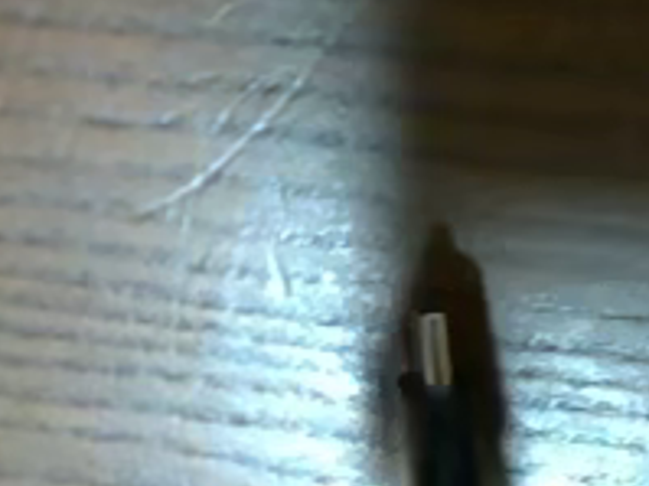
[request] Measure the spot at pixel (582,141) to the spot at pixel (624,223), straight line. Answer in cm.
[reply] Roughly 0.8 centimetres.
[request] What distance is the spot at pixel (21,197) from the camera at in cm?
[reply] Roughly 10.6 centimetres.
[request] How far is the spot at pixel (295,37) from where the picture was taken in cm?
[reply] Roughly 9.3 centimetres.
[request] How far do you reckon the spot at pixel (21,197) is from the spot at pixel (503,422) in cm?
[reply] Roughly 5.1 centimetres.
[request] How far into the scene is the spot at pixel (624,223), counting from the camera in cm?
[reply] Roughly 9.2 centimetres.
[request] What distance is there between the spot at pixel (474,301) and the spot at pixel (295,37) in cm?
[reply] Roughly 2.9 centimetres.
[request] In this photo, does the spot at pixel (582,141) lie less than 20 centimetres from the point the shot was taken from? (Y/N)
[reply] Y.
